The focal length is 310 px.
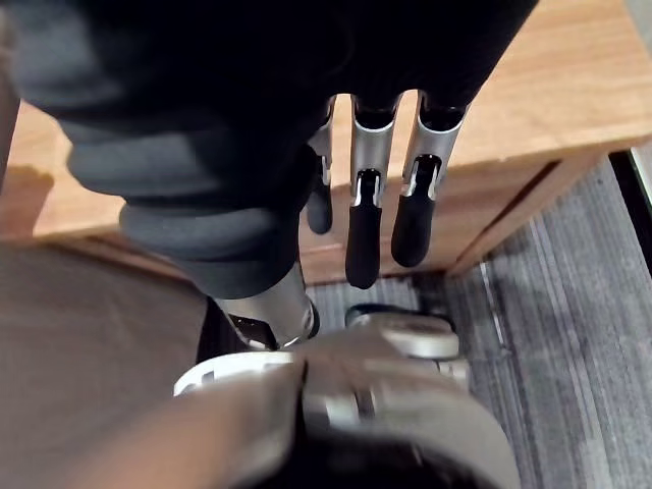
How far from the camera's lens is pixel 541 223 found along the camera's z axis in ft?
2.012

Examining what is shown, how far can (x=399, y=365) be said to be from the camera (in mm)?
88

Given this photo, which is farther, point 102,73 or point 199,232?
point 199,232

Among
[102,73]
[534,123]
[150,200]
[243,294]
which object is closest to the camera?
[102,73]

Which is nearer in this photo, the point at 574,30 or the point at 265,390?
the point at 265,390

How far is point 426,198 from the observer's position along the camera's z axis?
126 mm

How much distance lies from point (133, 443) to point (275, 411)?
41 mm

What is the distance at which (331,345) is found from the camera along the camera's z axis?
9.9 cm

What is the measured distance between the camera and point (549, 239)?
0.601 m

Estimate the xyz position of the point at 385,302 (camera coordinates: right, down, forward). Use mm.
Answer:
(136, 94, 622)

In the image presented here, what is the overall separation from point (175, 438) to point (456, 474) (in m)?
0.067

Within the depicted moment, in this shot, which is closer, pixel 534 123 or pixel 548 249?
pixel 534 123

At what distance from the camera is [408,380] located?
0.272 feet

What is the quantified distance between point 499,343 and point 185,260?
0.626 m

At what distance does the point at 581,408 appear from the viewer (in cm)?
51.1

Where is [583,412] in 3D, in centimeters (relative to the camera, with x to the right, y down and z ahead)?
(44.3, 26.2, 50.8)

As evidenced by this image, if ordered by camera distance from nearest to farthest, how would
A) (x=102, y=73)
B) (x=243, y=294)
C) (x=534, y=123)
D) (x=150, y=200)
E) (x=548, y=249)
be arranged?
(x=102, y=73), (x=150, y=200), (x=243, y=294), (x=534, y=123), (x=548, y=249)

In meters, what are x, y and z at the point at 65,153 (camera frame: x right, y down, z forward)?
(-0.224, -0.091, 0.271)

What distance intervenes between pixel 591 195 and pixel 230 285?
0.780m

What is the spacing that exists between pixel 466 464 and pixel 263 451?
0.050 metres

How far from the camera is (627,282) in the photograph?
1.821ft

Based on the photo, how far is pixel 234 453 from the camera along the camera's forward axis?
0.070 meters

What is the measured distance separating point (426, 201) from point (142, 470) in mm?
138
